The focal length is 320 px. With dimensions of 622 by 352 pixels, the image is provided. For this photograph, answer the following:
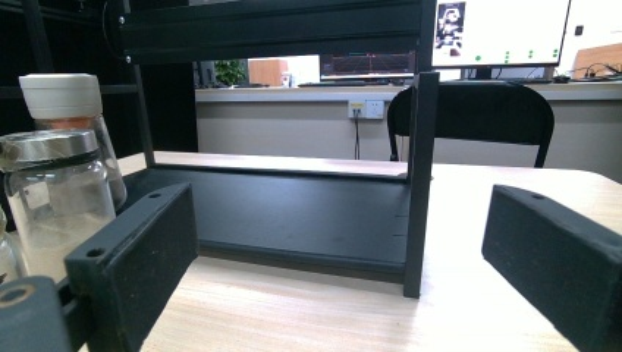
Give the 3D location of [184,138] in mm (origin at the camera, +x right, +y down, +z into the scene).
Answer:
(-658, -203, 1675)

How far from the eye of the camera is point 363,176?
1.619ft

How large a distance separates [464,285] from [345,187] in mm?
234

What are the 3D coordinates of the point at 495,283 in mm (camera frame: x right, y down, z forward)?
(152, 87, 260)

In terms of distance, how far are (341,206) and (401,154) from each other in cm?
139.7

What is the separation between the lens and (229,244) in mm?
302

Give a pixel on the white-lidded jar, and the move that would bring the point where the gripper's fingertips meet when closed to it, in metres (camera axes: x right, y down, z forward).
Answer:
[66, 103], offset (-0.257, -0.082, 0.212)

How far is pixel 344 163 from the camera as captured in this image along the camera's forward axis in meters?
0.636

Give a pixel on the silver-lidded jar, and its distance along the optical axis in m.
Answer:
(56, 198), 0.243 m

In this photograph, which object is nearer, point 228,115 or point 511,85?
point 511,85

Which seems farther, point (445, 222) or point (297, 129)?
point (297, 129)

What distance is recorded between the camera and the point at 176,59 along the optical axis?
1.629 ft

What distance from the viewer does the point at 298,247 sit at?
0.295 m

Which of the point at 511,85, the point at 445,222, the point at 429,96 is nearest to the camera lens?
the point at 429,96

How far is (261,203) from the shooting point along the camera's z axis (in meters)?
0.407

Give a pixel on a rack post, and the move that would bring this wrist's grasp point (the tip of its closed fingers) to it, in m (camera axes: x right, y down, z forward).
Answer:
[420, 182], offset (0.069, -0.003, 0.112)

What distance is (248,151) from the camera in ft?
6.699

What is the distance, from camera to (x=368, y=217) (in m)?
0.355

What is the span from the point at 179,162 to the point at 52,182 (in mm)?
453

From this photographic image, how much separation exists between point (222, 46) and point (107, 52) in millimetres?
1669
